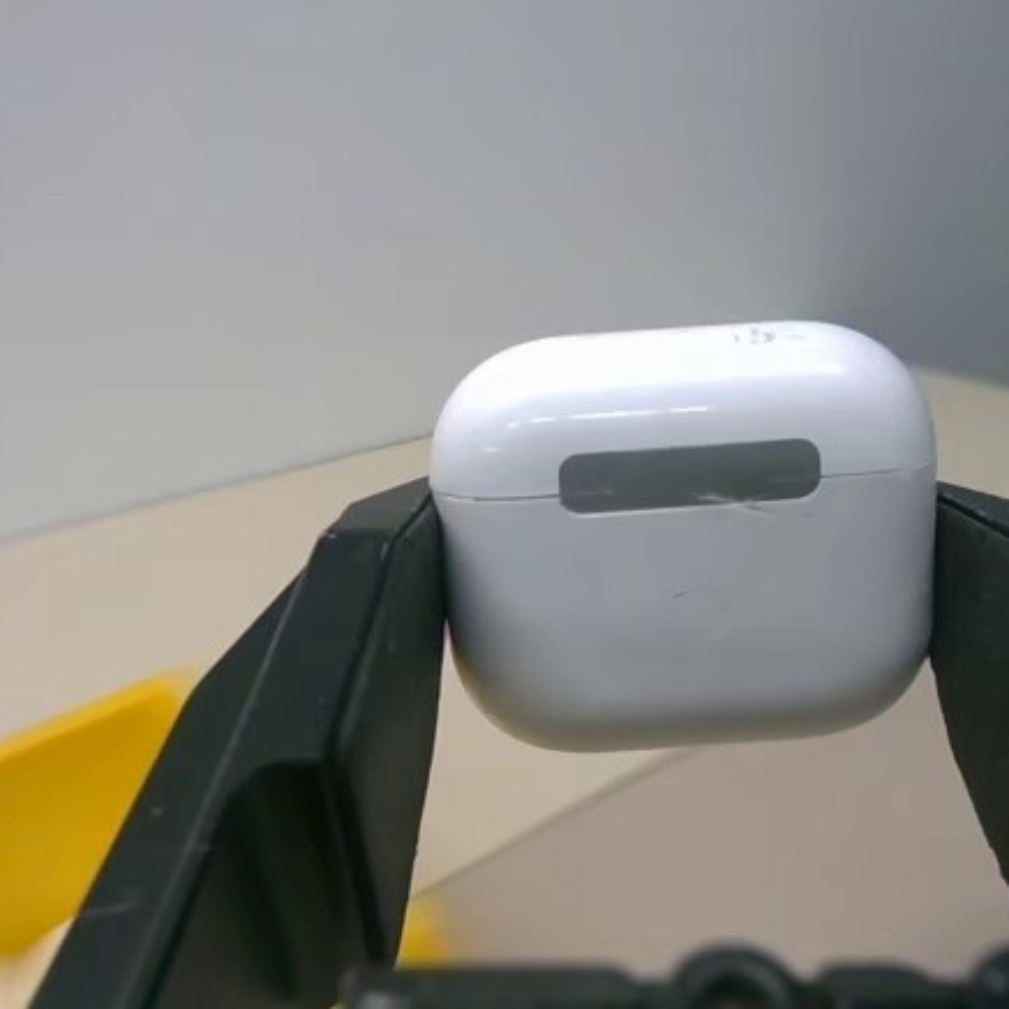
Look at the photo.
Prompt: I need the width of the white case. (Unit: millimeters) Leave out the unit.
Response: 47

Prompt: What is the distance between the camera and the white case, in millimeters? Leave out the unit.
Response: 85

